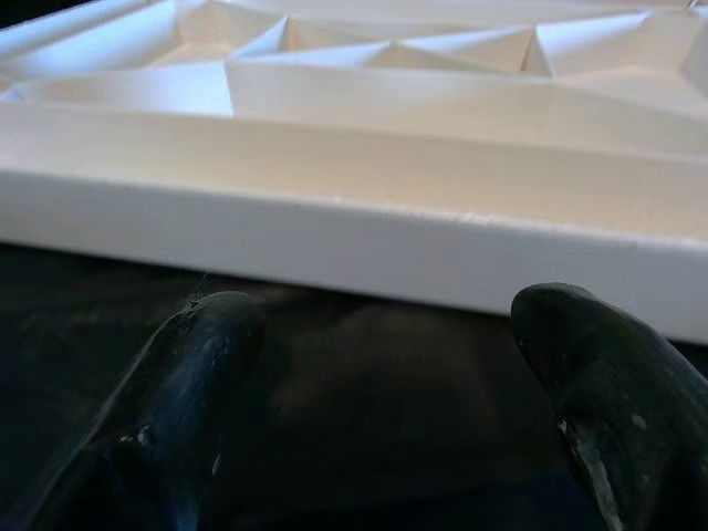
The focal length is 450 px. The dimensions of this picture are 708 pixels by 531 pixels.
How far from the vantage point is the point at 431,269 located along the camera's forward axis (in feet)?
0.408

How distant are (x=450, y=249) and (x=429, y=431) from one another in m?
0.047

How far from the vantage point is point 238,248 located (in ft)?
0.445

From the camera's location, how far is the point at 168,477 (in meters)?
0.061

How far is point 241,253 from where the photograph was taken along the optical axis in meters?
0.137

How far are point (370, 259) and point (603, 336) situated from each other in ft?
0.225

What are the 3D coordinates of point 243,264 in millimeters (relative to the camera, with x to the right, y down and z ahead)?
(-34, 2, 140)

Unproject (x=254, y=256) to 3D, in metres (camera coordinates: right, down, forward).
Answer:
(-0.030, -0.001, 0.136)

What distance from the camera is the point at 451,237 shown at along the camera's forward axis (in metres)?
0.115

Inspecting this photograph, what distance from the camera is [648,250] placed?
106 mm

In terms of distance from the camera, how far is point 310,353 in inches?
5.09

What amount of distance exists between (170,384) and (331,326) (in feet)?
0.249

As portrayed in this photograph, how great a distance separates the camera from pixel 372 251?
0.125 m

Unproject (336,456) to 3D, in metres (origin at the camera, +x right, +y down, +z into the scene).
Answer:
(-0.004, 0.048, 0.108)

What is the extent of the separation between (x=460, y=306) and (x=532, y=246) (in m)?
0.030

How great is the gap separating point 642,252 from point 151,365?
108 millimetres

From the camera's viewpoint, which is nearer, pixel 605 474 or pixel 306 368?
pixel 605 474

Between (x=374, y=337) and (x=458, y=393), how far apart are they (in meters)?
0.029

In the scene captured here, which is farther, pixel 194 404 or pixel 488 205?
pixel 488 205

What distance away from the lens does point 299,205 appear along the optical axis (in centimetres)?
12.1
